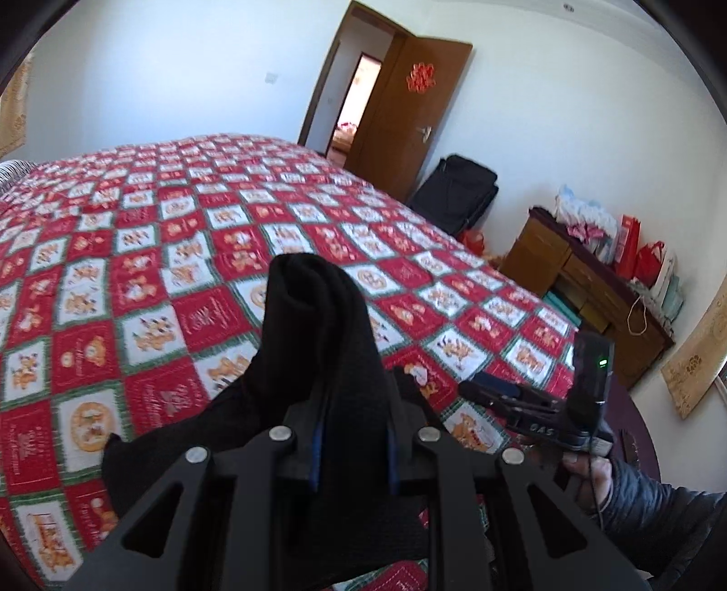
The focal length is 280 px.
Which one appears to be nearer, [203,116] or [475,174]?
[203,116]

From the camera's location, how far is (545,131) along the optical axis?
142.0cm

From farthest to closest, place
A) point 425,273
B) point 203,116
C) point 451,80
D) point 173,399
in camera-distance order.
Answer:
point 451,80 > point 203,116 > point 425,273 > point 173,399

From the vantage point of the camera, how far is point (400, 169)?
2426 millimetres

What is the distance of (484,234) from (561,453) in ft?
7.268

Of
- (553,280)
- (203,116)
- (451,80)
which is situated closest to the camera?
(553,280)

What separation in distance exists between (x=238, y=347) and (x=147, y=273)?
0.199m

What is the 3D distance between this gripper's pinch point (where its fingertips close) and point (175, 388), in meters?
0.203

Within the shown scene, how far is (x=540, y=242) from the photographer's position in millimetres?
1281

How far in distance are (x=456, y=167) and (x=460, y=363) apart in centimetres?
226.0

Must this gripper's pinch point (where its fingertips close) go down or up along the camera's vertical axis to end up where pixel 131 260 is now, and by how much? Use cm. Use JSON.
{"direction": "up", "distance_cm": 11.2}

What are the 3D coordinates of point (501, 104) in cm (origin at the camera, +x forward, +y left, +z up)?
(159.4, -122.1, 170.9)

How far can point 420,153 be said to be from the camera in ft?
7.287

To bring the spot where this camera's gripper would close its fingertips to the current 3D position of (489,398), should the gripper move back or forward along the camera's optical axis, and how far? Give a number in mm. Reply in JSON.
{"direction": "forward", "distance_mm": 91}

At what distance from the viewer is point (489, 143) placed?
180.8cm

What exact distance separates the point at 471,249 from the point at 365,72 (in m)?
3.751

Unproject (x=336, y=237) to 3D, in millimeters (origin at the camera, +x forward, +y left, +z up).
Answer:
(566, 40, 151)

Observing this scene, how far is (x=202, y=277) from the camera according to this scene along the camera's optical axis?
0.353 m

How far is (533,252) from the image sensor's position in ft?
4.347

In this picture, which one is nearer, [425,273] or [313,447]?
[313,447]

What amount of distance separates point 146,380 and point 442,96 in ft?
9.029

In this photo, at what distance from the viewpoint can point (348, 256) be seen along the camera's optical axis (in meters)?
0.522

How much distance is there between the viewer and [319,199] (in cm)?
69.8

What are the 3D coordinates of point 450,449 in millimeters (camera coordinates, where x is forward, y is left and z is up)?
(71, -28, -41)

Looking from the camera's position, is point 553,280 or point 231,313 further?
point 553,280

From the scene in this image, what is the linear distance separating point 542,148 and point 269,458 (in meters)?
2.403

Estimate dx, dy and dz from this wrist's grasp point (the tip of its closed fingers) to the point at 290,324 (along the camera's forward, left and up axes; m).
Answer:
(0.003, 0.032, 0.027)
